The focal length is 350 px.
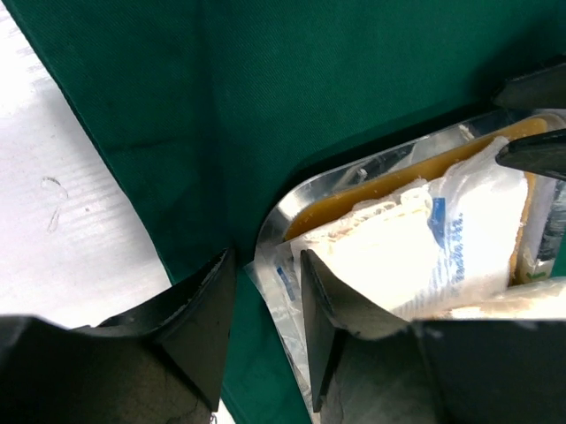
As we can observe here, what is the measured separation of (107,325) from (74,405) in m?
0.03

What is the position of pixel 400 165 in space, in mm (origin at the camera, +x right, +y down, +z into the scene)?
(52, -22, 151)

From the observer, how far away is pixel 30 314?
0.476 ft

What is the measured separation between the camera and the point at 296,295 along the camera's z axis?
0.17 meters

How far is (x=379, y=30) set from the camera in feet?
0.43

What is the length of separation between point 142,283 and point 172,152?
6.5 centimetres

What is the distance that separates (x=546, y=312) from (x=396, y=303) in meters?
0.13

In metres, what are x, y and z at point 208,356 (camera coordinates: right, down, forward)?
(-0.020, 0.038, 0.094)

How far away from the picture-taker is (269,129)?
0.13 meters

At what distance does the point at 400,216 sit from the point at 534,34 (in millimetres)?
106

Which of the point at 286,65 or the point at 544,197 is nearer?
the point at 286,65

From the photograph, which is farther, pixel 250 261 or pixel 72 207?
pixel 250 261

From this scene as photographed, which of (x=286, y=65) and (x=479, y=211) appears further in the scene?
(x=479, y=211)

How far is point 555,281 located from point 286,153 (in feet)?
0.70

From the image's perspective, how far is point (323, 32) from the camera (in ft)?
0.41

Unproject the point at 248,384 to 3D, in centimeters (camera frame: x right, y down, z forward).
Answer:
(-1.9, 10.0, 20.5)

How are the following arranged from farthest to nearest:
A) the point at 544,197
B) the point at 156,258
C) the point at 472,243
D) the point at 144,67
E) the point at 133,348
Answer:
the point at 544,197 > the point at 472,243 > the point at 156,258 > the point at 144,67 > the point at 133,348

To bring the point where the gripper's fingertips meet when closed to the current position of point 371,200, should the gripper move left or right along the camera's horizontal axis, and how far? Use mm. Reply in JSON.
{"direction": "right", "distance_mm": 46}

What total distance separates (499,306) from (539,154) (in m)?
0.14

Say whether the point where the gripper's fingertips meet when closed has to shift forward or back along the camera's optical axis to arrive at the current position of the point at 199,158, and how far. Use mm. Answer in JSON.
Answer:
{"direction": "back", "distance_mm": 18}

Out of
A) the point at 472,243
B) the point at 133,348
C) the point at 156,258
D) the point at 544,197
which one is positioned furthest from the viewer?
the point at 544,197

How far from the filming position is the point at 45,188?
124 millimetres

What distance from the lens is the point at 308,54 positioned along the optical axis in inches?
4.98

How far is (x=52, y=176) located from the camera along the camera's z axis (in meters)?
0.12

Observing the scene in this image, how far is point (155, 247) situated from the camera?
14.2cm

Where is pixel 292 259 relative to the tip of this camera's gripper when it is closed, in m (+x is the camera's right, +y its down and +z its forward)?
(0.010, 0.002, 0.006)

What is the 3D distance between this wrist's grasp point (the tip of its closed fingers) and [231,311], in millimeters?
29
